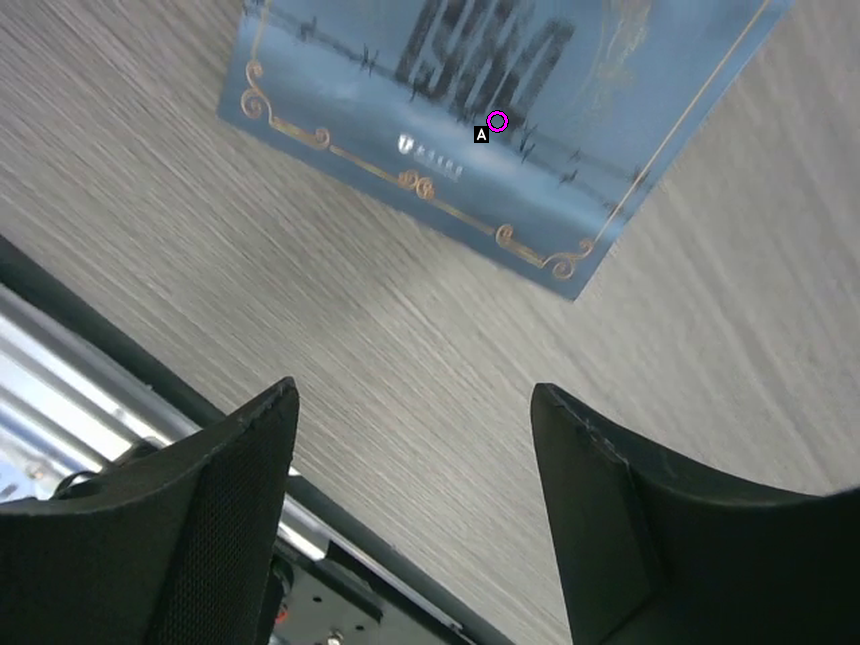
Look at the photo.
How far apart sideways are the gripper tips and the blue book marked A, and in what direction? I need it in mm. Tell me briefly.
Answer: Looks like 26 millimetres to the right.
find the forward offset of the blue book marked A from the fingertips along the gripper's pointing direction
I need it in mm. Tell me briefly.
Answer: 81 millimetres or so.
